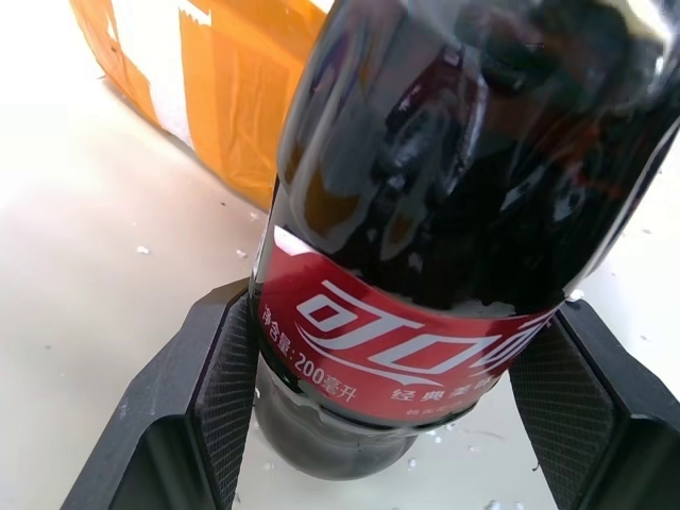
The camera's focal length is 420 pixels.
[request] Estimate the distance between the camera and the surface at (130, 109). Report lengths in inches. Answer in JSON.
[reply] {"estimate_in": 8.1}
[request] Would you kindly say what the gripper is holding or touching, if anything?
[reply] A bottle of dark liquid
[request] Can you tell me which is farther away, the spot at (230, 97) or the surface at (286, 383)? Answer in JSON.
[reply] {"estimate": "spot at (230, 97)"}
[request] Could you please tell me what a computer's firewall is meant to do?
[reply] Block unwanted network traffic
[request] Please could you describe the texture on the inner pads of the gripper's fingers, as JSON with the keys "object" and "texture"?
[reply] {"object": "gripper finger pads", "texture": "fine grid-like ridges"}
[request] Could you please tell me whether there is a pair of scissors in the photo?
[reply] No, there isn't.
